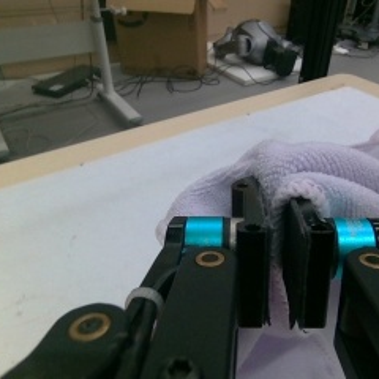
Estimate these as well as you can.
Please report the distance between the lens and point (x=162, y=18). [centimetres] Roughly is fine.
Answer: 204
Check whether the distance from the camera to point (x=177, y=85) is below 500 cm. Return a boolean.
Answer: true
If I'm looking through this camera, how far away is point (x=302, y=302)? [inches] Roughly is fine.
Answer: 3
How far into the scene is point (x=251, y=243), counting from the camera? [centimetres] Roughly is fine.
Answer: 8
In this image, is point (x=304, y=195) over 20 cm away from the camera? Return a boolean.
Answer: false
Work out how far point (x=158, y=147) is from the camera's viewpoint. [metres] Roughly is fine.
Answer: 0.36
